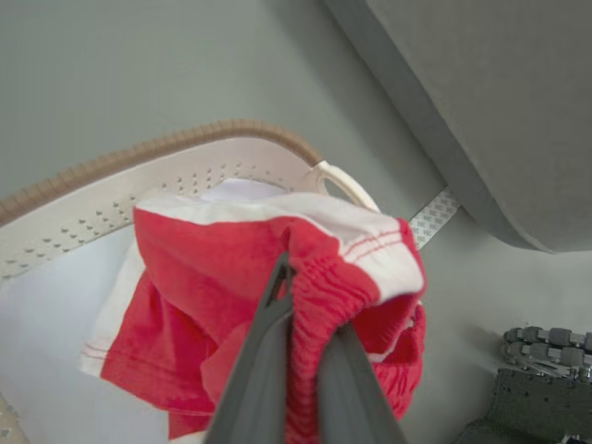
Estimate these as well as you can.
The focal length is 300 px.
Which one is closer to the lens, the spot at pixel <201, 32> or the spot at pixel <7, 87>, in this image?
The spot at pixel <7, 87>.
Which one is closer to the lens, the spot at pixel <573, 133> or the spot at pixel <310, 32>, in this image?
The spot at pixel <573, 133>.
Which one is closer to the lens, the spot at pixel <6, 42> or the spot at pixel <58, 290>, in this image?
The spot at pixel <58, 290>.
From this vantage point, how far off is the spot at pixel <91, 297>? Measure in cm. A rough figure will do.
24 cm.
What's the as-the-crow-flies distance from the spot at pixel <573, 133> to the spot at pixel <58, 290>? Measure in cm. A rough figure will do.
46 cm.
